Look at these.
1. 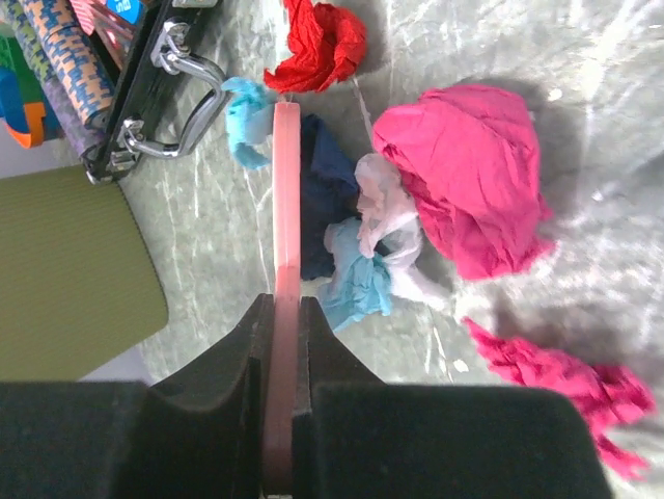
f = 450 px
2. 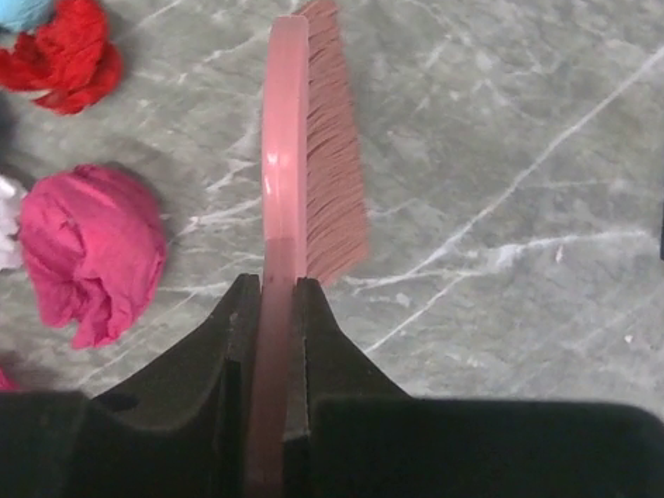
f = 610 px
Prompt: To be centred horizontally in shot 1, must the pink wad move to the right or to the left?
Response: Left

